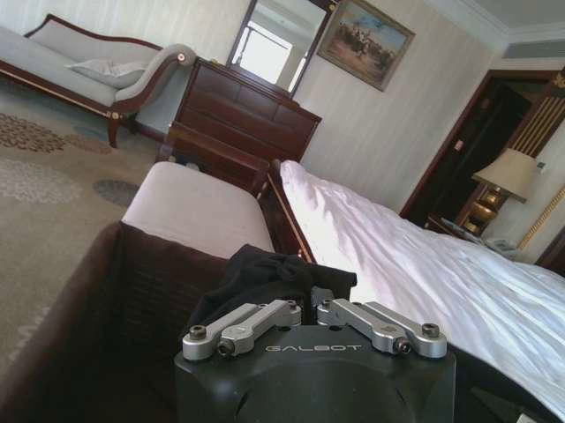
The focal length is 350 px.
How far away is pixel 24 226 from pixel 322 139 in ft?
9.259

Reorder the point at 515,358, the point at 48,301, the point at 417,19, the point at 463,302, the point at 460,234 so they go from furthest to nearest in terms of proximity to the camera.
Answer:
the point at 417,19 > the point at 460,234 > the point at 48,301 > the point at 463,302 > the point at 515,358

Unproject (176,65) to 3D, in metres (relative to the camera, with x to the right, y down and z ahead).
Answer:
(-0.798, -1.121, 2.570)

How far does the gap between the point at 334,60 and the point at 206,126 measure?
1.427m

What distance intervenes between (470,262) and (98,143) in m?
2.547

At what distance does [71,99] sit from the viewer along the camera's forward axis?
2415 millimetres

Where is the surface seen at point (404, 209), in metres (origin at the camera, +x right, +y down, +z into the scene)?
(1.404, -0.086, 4.052)

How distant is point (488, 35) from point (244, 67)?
248.5 centimetres

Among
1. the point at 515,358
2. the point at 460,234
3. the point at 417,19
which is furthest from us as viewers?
the point at 417,19

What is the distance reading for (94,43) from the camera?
2806mm

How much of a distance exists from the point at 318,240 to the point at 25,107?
8.649 feet

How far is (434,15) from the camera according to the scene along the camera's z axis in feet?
10.993

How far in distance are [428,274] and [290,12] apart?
289.0 cm

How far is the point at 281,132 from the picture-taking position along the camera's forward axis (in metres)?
3.060

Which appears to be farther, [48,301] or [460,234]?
[460,234]

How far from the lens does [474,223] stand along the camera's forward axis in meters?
2.854

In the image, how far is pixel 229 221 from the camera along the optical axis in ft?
3.875

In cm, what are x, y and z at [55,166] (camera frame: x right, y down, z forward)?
(-126.3, -27.5, 191.2)

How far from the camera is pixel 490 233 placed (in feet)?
9.695

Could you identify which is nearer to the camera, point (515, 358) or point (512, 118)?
point (515, 358)

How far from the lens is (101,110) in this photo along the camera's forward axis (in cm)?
248.0

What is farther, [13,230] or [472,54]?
[472,54]

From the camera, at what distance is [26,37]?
277.2 cm
